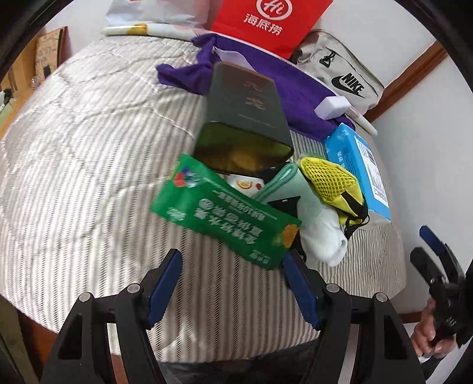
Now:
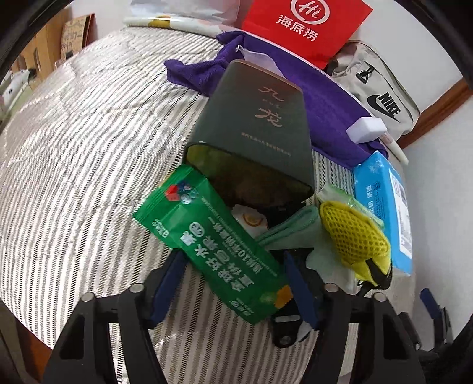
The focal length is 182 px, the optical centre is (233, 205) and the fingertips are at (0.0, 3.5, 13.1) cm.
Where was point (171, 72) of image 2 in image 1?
[162, 75]
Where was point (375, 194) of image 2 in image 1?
[345, 157]
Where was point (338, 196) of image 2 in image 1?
[312, 156]
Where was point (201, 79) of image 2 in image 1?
[191, 79]
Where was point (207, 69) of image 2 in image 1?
[195, 70]
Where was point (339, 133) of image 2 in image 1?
[308, 112]
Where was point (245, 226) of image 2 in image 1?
[240, 190]
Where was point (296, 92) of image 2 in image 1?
[270, 83]
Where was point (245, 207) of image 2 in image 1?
[237, 176]
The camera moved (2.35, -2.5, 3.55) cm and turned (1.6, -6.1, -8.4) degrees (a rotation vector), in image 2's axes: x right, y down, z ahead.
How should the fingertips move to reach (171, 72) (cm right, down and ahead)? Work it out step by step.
Same point in image 1: (162, 75)
Lens distortion: noticeable, but triangulation still works here
With the camera's turn undone = (162, 75) rotated by (-1.6, 6.1, 8.4) degrees = (203, 79)
Parallax in x = 203 - 171 = 32 px
Pixels from centre = 203 - 233 = -30 px
Depth = (focal length · move right - pixels from centre · move ahead) / parallax = (182 · 2.35 - (-30) · 3.55) / 32 = (427.7 - (-106.5)) / 32 = 534.2 / 32 = 16.7 cm
Right of the camera ≈ -7.5 cm
Down from the camera ≈ -16.0 cm
Offset = (right, down, depth) - fingertips = (-7.5, -16.0, 16.7) - (0.0, 3.5, 13.1) = (-7.5, -19.5, 3.6) cm
If I closed now, would that point be between the fingertips? no
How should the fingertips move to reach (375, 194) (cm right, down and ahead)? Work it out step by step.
Same point in image 1: (345, 157)
Lens distortion: too large to triangulate
Depth by eye ≈ 17.8 cm
Right of the camera ≈ 17.8 cm
Down from the camera ≈ -1.3 cm
Offset = (right, down, depth) - fingertips = (17.8, -1.3, 17.8) - (0.0, 3.5, 13.1) = (17.8, -4.8, 4.7) cm
If I closed now, would that point be between the fingertips? no
